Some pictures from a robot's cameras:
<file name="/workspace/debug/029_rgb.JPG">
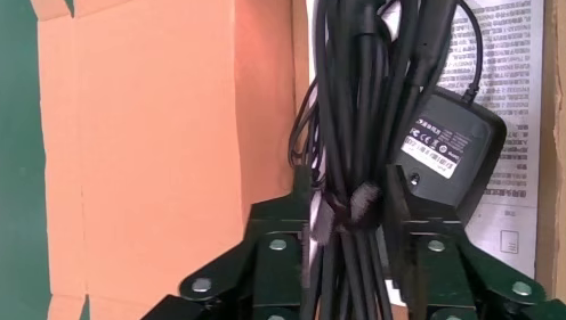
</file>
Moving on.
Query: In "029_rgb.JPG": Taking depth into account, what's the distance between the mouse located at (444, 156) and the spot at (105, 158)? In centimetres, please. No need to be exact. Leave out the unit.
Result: 27
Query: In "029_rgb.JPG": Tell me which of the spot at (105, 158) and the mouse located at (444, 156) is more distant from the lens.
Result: spot at (105, 158)
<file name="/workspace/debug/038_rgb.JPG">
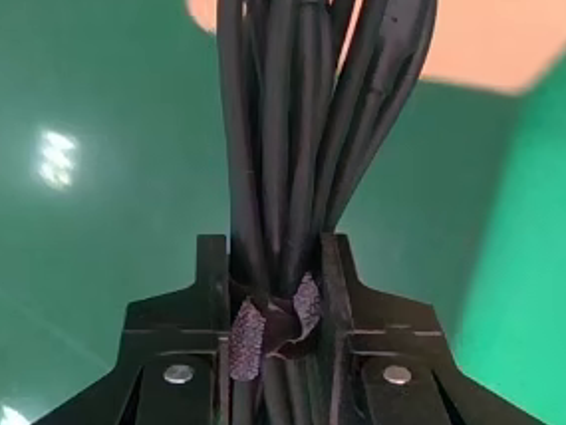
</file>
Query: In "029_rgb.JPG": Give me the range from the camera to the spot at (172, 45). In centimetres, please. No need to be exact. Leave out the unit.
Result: 34
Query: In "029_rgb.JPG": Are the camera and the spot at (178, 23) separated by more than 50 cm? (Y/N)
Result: N
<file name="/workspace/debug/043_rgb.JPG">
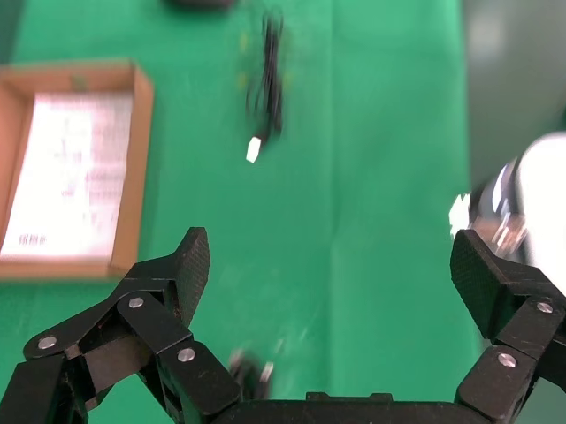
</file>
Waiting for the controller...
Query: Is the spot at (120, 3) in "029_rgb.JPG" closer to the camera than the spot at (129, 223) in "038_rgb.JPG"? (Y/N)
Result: Y
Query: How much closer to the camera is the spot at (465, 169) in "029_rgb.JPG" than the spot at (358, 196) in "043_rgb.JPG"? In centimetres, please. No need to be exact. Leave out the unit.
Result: 19
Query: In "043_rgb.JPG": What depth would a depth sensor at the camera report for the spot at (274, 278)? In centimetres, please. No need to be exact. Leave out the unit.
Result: 40
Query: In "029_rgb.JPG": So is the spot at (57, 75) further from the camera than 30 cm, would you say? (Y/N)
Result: Y
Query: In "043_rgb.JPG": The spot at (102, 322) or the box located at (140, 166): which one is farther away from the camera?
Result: box located at (140, 166)
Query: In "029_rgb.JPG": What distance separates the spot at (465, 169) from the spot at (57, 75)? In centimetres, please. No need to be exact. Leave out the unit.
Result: 36
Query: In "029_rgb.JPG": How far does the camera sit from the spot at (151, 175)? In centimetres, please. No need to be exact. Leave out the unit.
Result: 36
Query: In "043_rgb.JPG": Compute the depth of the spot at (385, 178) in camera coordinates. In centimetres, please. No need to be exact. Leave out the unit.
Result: 41
